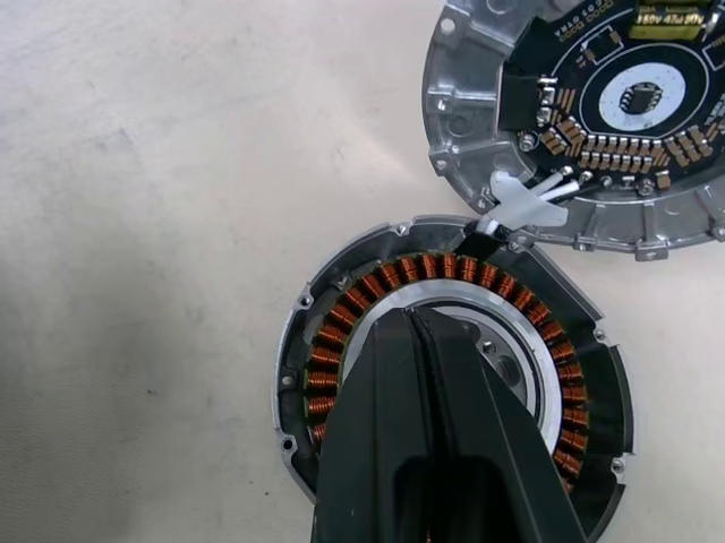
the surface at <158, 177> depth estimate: 5.8 in
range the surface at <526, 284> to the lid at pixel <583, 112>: 2.1 in
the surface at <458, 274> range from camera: 5.2 in
